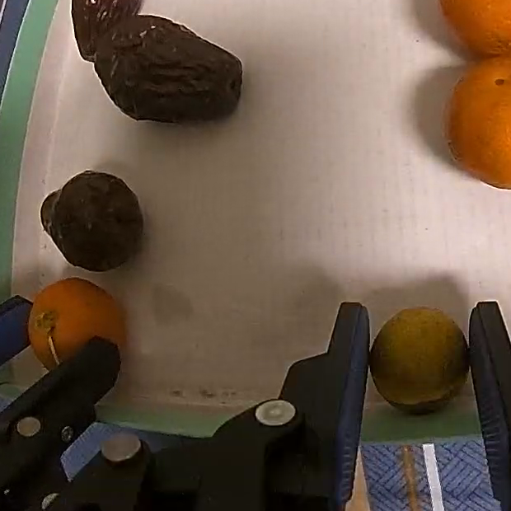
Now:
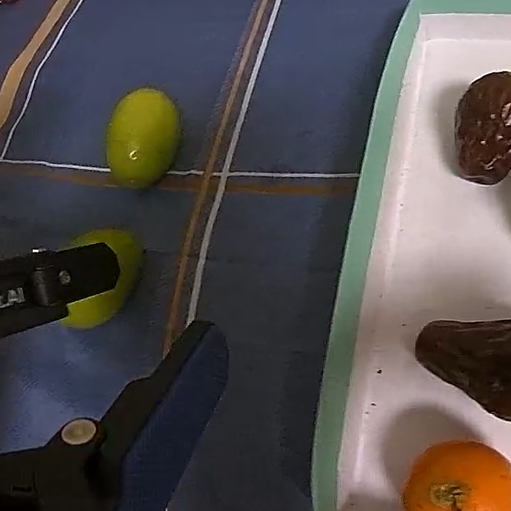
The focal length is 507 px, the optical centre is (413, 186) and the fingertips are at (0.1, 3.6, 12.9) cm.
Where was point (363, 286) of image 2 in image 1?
[16, 177]
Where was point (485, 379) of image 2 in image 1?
[57, 232]
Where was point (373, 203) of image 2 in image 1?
[23, 108]
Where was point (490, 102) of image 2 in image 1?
out of view
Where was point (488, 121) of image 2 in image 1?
[81, 8]
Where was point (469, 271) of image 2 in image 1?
[93, 142]
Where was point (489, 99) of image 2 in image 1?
out of view
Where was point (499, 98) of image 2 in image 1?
out of view
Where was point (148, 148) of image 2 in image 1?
out of view
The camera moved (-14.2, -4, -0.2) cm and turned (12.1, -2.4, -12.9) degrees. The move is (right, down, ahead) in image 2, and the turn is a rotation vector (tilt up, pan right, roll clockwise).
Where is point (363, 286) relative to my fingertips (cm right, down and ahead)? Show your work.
In image 1: (16, 177)
Lens distortion: too large to triangulate
Depth by eye ≈ 17.6 cm
Right of the camera = (x - centre x) × depth / focal length = (363 - 413) × 17.6 / 507 = -1.7 cm
Down from the camera = (y - centre y) × depth / focal length = (286 - 186) × 17.6 / 507 = 3.5 cm
Offset = (right, down, depth) - fingertips = (-1.7, 3.5, 17.6) - (0.1, 3.6, 12.9) = (-1.8, -0.1, 4.7) cm
Between the fingers? no
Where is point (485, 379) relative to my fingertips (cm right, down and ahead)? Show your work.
In image 1: (57, 232)
Lens distortion: too large to triangulate
Depth by eye ≈ 14.6 cm
Right of the camera ≈ 2.2 cm
Down from the camera ≈ 5.9 cm
Offset = (right, down, depth) - fingertips = (2.2, 5.9, 14.6) - (0.1, 3.6, 12.9) = (2.1, 2.3, 1.7) cm
Between the fingers? no
